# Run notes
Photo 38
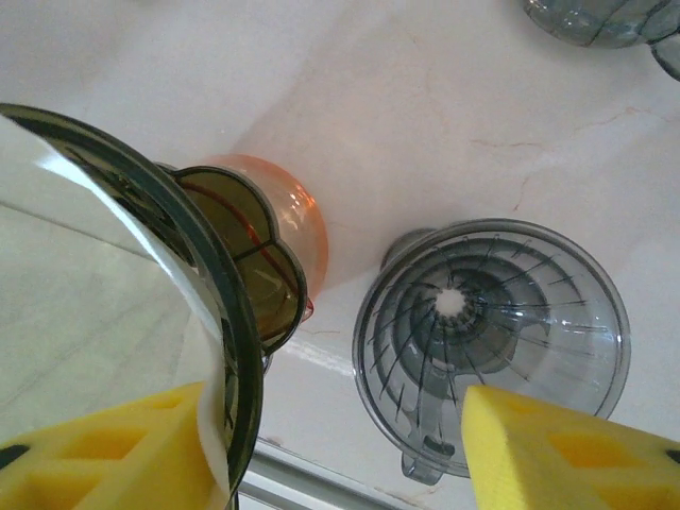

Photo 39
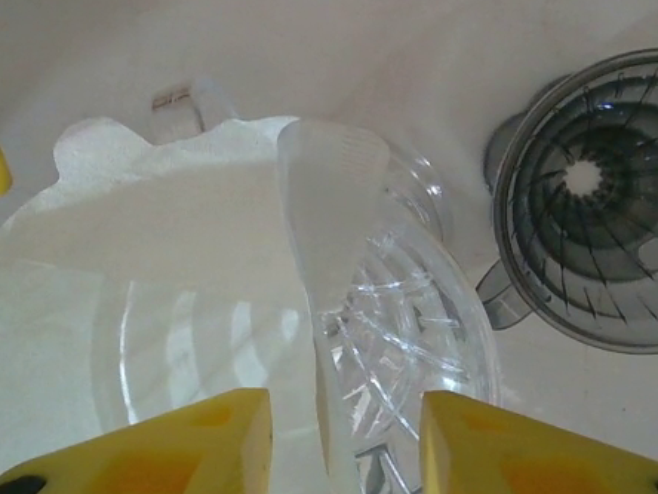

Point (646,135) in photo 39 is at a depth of 23 centimeters.
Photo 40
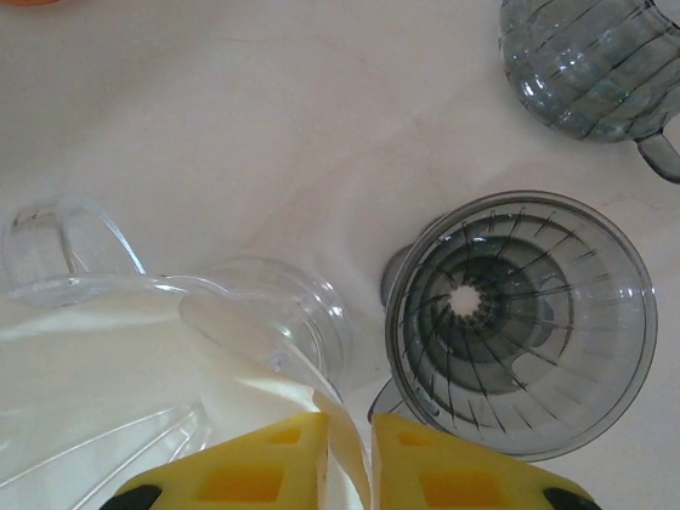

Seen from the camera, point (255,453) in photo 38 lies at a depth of 27 centimeters.
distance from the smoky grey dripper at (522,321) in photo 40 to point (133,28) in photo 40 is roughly 25 centimeters
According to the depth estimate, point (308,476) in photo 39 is 12 centimeters from the camera.
